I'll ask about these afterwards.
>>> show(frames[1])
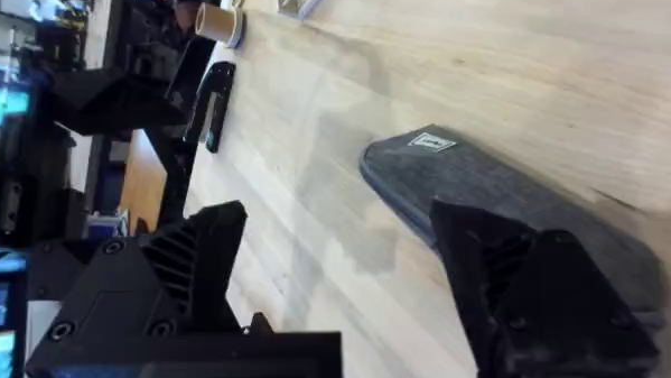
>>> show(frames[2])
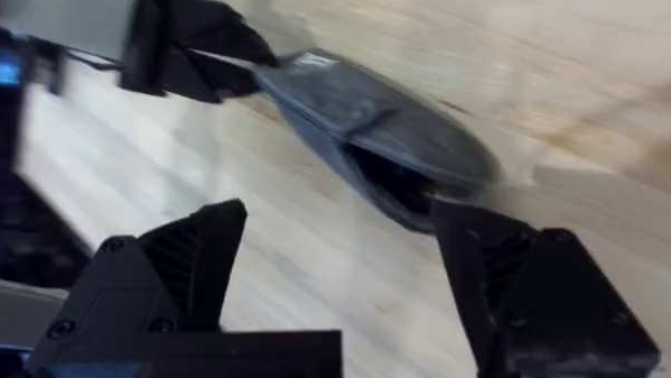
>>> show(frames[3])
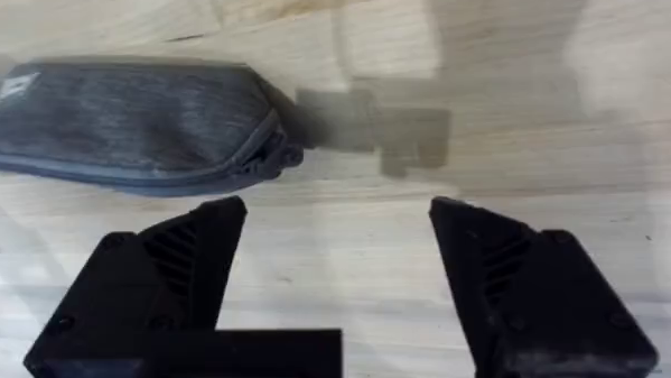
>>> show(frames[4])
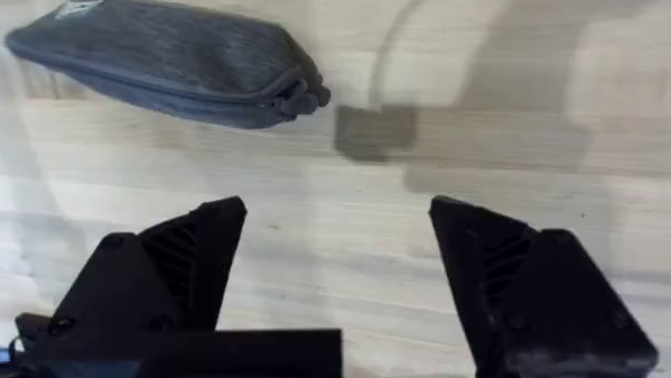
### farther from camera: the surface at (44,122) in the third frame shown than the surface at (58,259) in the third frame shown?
No.

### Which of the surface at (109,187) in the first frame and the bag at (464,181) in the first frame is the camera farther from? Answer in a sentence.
The surface at (109,187) in the first frame is further away.

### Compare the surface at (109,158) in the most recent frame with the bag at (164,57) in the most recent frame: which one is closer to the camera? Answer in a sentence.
I'd say the bag at (164,57) in the most recent frame.

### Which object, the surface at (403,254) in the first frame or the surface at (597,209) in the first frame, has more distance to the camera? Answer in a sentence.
The surface at (403,254) in the first frame is farther.

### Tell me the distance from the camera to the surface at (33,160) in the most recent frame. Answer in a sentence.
It's 456 mm away.

